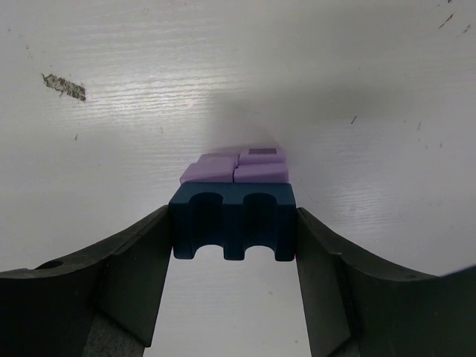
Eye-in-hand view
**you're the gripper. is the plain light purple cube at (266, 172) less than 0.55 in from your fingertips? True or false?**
false

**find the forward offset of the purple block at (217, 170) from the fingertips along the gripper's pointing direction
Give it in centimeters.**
approx. 2.6 cm

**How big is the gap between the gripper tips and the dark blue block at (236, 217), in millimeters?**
approx. 16 mm

